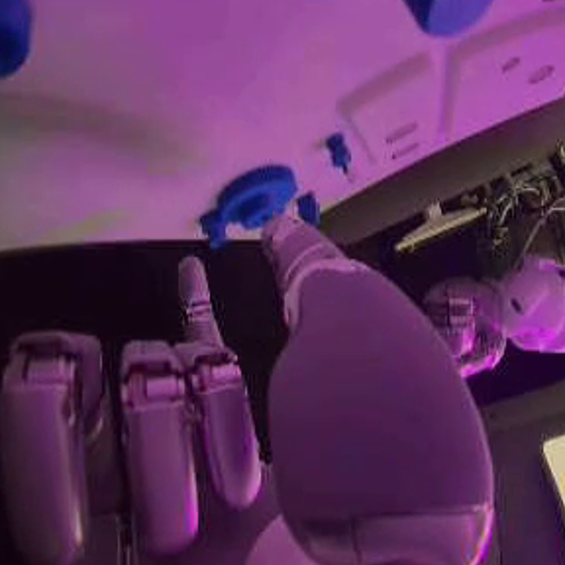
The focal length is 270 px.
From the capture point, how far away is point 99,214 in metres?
0.131

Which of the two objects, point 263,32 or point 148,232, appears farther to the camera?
point 148,232

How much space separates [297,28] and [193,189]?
0.105m

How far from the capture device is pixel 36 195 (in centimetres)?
8.6

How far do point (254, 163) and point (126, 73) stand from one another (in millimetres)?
100

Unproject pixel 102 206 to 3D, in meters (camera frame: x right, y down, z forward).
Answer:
(-0.101, -0.037, 0.126)

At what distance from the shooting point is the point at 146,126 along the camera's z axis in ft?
0.302

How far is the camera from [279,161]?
169 millimetres

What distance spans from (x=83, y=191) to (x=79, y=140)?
0.115ft

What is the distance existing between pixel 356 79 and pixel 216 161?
81 millimetres

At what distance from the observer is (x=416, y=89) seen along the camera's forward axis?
0.122 meters

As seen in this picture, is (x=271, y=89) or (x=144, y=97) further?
(x=271, y=89)

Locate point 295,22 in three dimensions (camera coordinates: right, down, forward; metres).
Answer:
(0.005, -0.068, 0.071)

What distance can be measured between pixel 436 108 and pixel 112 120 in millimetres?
188

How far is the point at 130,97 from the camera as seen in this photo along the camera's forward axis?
0.073 m

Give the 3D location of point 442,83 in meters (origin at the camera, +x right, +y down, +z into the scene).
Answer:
(0.096, -0.097, 0.127)

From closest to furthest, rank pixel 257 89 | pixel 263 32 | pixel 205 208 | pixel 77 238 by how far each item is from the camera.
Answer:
pixel 263 32
pixel 257 89
pixel 77 238
pixel 205 208

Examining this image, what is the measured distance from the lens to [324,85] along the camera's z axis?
112 mm

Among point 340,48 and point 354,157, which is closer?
point 340,48

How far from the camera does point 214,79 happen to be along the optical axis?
0.276 feet

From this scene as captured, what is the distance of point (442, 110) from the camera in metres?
0.156

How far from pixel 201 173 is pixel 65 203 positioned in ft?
0.250

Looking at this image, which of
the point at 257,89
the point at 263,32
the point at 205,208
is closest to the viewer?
the point at 263,32
